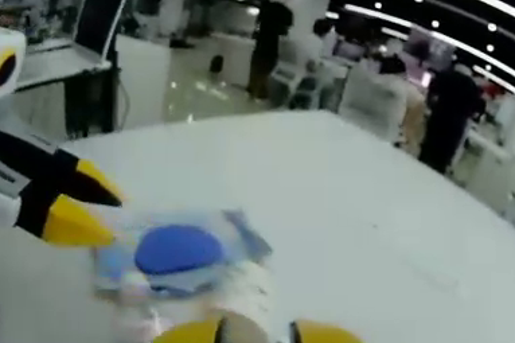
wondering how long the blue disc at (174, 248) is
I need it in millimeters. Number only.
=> 109
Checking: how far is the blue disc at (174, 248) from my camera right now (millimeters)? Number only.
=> 346
